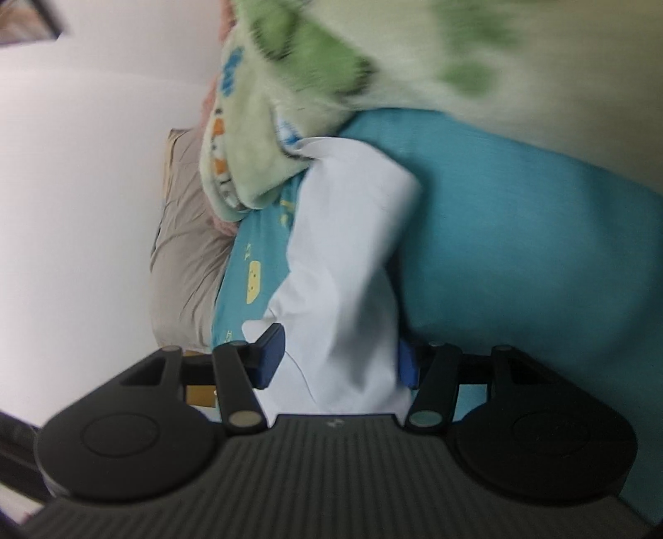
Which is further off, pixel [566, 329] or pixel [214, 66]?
pixel [214, 66]
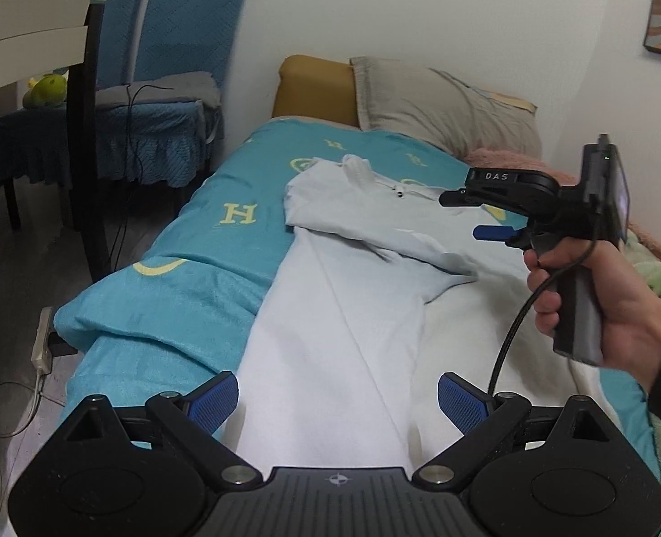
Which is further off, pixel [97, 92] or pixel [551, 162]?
pixel [551, 162]
